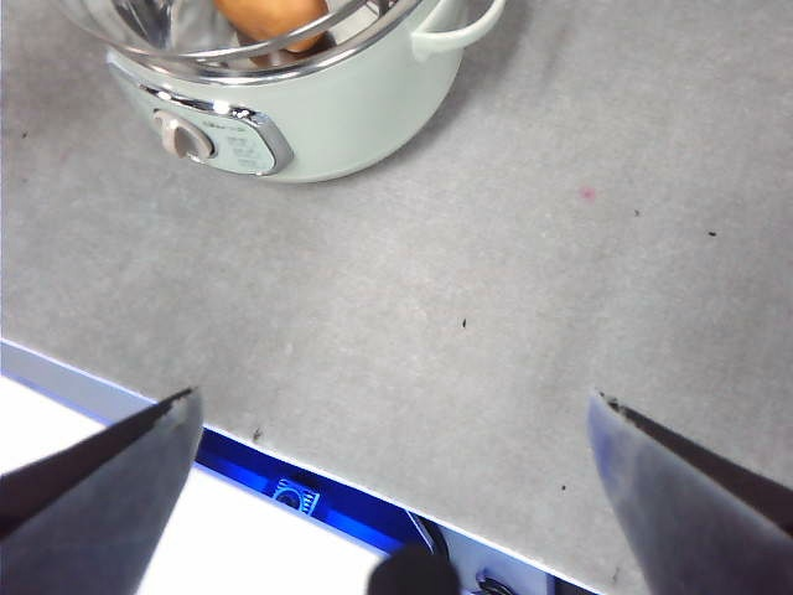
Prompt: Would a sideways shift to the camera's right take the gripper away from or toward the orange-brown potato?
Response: away from

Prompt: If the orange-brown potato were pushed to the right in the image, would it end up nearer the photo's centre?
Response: yes

